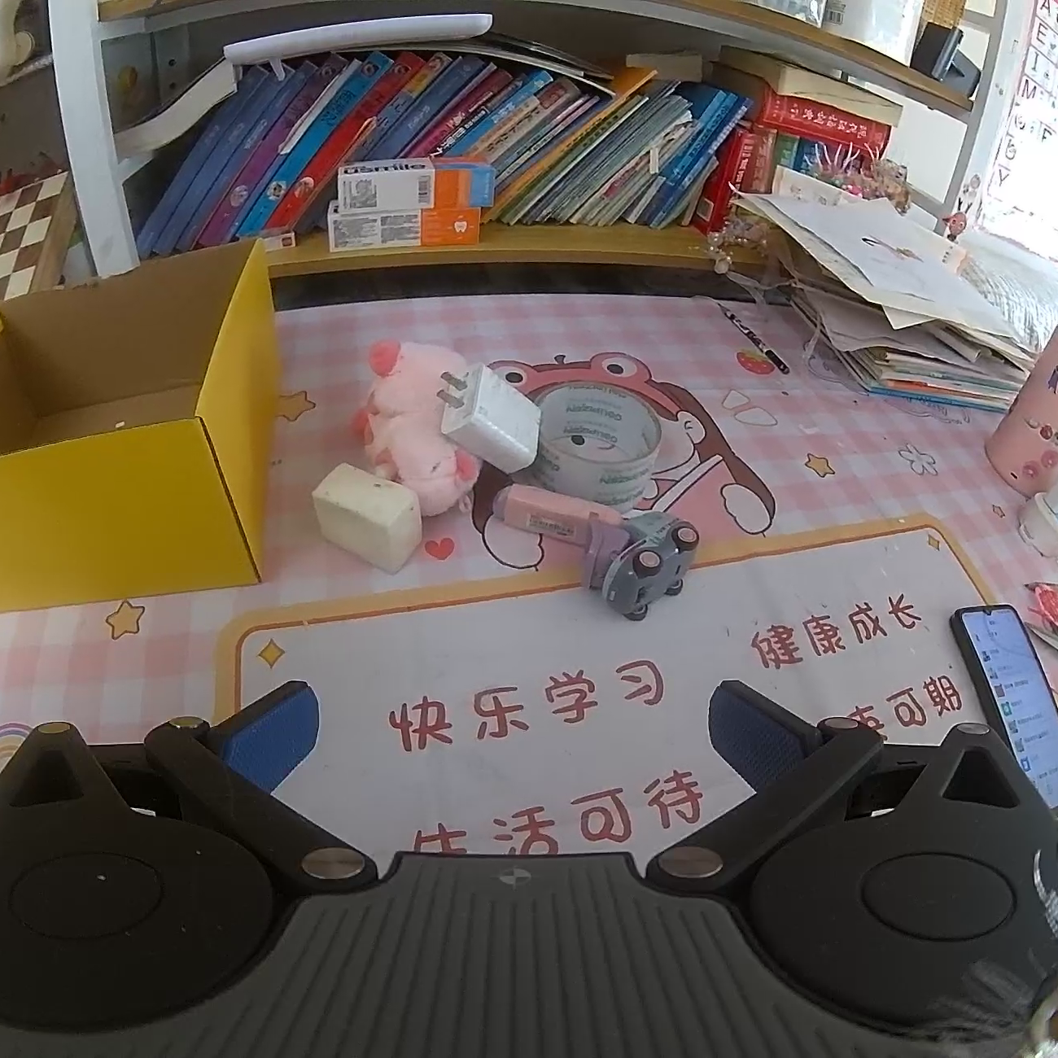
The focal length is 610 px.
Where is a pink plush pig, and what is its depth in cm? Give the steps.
Position in the image: (409, 432)
Endpoints: (406, 342), (428, 517)
Span in the image = sqrt((428 - 406)^2 + (517 - 342)^2) = 176 px
Actual span: about 10.1 cm
Distance = focal length * actual span / span in the image = 610 * 10.1 / 176 = 35.0 cm
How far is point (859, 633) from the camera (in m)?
0.323
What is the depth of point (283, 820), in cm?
6.4
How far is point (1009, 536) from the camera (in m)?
0.394
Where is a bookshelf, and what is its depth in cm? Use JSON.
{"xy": [491, 147], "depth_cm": 50.6}
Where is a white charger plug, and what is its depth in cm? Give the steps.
Position in the image: (491, 420)
Endpoints: (440, 388), (537, 442)
Span in the image = sqrt((537 - 440)^2 + (442 - 388)^2) = 111 px
Actual span: about 6.3 cm
Distance = focal length * actual span / span in the image = 610 * 6.3 / 111 = 34.6 cm
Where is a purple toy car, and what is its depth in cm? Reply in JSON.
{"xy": [641, 562], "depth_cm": 29.3}
